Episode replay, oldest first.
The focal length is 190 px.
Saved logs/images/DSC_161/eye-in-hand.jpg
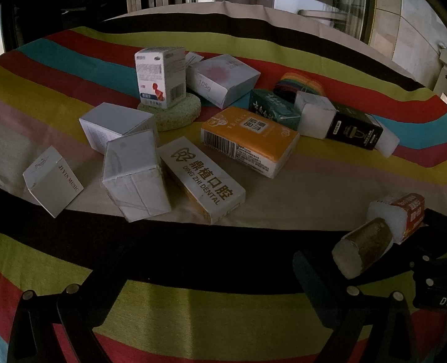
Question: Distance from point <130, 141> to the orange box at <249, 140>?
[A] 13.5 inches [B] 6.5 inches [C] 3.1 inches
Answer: C

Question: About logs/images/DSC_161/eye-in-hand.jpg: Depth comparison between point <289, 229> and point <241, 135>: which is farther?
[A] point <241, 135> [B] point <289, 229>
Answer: A

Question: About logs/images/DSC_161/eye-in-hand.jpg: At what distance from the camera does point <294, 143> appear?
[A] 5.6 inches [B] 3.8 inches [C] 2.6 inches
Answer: A

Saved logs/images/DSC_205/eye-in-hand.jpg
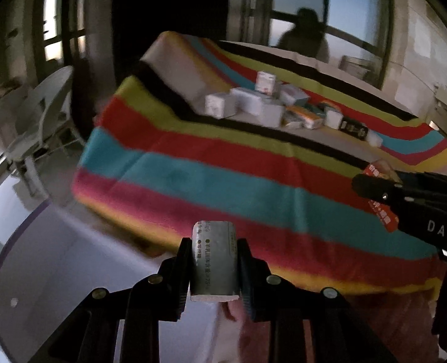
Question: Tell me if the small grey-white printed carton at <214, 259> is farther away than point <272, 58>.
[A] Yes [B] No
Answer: B

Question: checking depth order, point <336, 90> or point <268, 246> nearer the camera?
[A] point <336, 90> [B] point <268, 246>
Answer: B

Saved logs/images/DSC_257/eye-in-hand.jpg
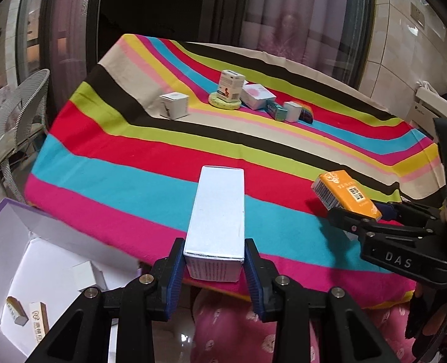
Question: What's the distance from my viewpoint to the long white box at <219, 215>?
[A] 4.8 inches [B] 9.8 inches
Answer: A

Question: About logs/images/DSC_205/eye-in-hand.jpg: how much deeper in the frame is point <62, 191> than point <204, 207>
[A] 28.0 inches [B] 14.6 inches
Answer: A

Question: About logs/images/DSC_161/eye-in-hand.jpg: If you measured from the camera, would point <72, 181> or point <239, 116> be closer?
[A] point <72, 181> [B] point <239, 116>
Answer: A

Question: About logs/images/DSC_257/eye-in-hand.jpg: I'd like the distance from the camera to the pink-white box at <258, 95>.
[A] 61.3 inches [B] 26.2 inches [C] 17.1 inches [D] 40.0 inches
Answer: C

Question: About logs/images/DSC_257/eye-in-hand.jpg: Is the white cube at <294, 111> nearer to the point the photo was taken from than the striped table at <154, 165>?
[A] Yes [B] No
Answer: B

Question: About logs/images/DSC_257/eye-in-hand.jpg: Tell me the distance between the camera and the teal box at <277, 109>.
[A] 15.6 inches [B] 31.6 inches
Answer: A

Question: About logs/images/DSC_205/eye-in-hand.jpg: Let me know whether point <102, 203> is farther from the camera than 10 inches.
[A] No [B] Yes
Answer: A

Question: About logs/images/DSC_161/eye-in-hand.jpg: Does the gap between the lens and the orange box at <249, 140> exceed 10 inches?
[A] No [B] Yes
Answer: A

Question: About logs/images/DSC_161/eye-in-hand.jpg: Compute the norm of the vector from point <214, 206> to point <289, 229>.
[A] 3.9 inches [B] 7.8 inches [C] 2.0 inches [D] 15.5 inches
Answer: C

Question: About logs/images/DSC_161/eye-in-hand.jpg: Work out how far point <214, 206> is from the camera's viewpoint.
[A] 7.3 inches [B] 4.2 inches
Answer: B

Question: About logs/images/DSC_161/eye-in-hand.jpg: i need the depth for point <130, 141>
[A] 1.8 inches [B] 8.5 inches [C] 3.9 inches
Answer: C

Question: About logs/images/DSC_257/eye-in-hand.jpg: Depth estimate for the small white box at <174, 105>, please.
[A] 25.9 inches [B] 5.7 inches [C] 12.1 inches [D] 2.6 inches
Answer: C

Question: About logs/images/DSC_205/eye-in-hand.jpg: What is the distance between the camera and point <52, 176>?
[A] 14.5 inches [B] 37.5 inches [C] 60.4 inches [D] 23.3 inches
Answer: B

